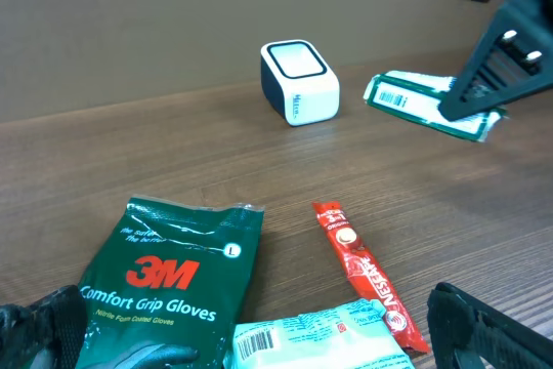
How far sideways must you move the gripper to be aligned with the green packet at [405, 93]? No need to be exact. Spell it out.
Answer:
Right: twelve centimetres.
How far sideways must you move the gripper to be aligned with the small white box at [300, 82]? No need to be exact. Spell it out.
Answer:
Right: six centimetres.
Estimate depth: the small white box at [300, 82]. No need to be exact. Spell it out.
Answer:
Forty-six centimetres.
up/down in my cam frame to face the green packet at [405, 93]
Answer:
Up.
